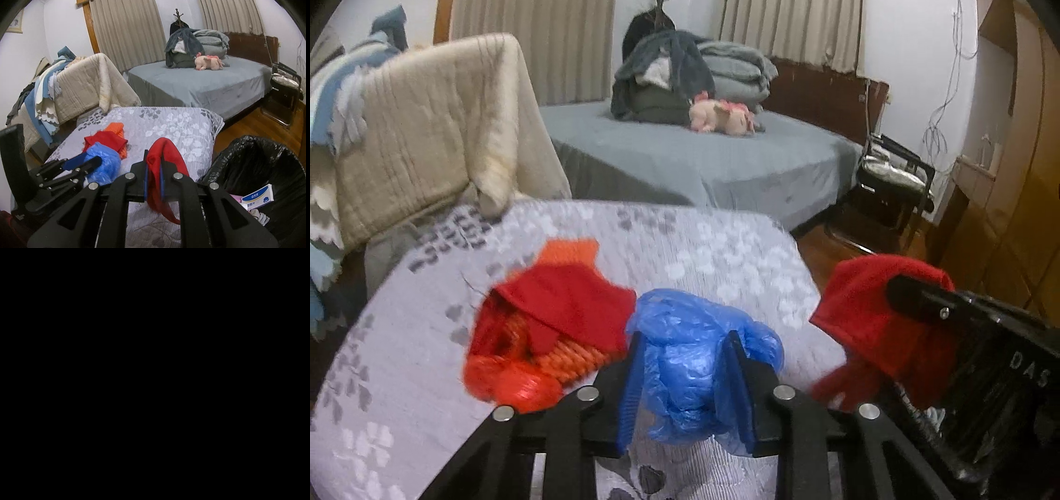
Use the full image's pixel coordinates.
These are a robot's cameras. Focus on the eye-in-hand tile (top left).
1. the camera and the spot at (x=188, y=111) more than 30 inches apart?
Nope.
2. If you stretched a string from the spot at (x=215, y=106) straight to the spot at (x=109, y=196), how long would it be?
About 31.7 inches.
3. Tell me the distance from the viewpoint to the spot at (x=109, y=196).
About 2.2 inches.
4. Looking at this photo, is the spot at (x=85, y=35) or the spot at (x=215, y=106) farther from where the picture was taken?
The spot at (x=85, y=35).
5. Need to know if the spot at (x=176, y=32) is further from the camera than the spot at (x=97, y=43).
Nope.
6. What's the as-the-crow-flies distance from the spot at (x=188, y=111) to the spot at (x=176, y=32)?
About 53.0 inches.
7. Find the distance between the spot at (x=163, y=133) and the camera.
About 13.3 inches.
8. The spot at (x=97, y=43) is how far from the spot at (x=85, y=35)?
About 15.1 inches.
